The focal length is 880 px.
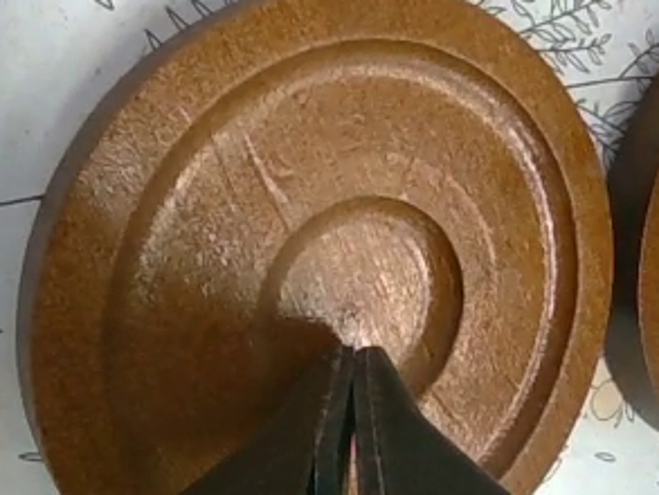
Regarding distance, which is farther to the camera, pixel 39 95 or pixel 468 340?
pixel 468 340

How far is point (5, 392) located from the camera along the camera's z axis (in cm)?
12.8

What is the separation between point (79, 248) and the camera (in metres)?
0.119

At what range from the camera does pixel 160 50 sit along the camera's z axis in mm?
124

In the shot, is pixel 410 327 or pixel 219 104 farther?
pixel 410 327

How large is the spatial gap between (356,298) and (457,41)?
0.151ft

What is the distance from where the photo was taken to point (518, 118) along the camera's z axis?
15.3cm

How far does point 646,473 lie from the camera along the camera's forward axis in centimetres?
20.4

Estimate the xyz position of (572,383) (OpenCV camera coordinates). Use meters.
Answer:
(0.048, 0.027, 0.170)

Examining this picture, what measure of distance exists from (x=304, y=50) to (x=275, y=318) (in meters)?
0.042

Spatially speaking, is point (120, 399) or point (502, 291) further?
point (502, 291)

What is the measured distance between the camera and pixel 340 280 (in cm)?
14.3

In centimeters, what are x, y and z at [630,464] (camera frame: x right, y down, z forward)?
(7.1, 5.1, 20.1)

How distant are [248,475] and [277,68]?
6.6 cm

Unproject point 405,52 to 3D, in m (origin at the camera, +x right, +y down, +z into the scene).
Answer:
(0.013, -0.032, 0.142)

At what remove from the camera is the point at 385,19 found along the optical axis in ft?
0.455

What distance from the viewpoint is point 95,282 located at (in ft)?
0.397

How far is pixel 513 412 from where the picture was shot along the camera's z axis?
0.166 meters

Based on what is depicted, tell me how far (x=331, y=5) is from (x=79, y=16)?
37 mm

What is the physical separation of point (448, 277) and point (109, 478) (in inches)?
2.58

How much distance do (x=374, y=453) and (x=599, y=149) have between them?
0.347 ft
